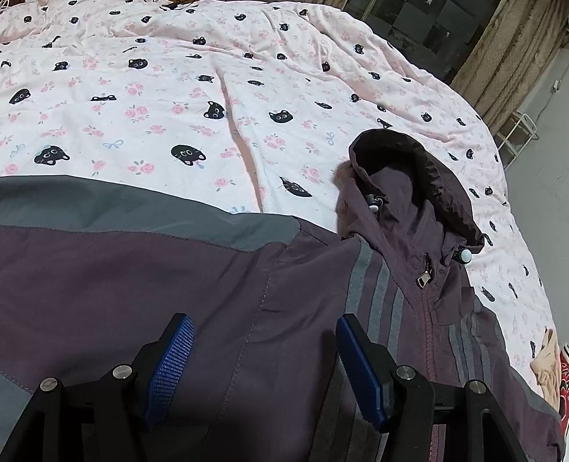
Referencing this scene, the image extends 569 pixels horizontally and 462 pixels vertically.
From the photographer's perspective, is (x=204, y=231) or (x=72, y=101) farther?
(x=72, y=101)

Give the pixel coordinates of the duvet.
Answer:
(172,99)

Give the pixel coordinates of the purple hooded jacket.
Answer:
[128,286]

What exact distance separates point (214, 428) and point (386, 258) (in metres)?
0.153

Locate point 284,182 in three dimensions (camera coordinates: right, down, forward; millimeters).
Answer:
(0, -41, 227)

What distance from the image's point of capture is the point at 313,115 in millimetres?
376

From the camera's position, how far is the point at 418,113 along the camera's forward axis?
2.010 feet

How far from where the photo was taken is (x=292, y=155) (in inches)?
11.18

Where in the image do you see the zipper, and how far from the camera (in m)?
(427,326), 0.173 m

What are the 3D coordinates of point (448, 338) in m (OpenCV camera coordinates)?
(0.134, 0.083, 0.176)

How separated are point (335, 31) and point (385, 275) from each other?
2.466ft

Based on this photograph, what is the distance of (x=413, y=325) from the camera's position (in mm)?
161

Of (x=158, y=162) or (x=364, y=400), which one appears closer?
(x=364, y=400)

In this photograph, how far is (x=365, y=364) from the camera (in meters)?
0.079

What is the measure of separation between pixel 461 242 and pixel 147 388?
0.311 meters

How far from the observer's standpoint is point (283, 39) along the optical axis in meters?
0.591

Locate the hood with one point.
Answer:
[413,172]

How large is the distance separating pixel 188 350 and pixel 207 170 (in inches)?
5.93

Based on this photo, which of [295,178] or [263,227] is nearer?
[263,227]

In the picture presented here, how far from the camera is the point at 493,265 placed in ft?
1.127

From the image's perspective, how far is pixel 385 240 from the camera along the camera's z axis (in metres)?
0.198
